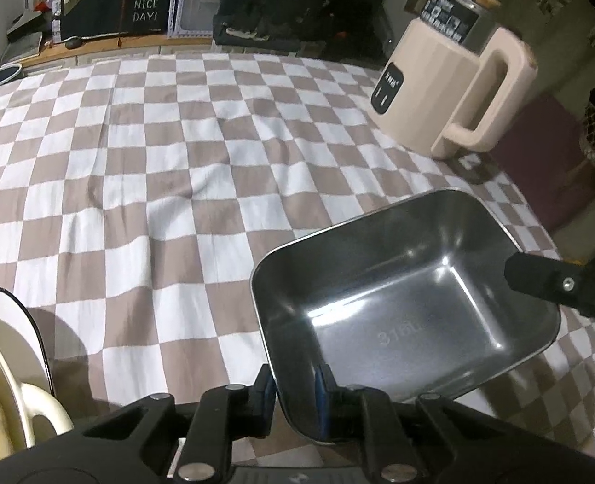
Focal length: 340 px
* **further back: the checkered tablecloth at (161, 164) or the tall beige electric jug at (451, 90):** tall beige electric jug
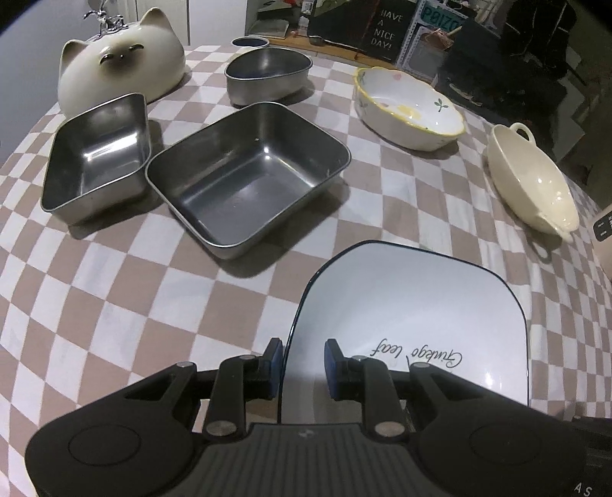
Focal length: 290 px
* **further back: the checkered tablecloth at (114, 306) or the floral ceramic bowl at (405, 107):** floral ceramic bowl
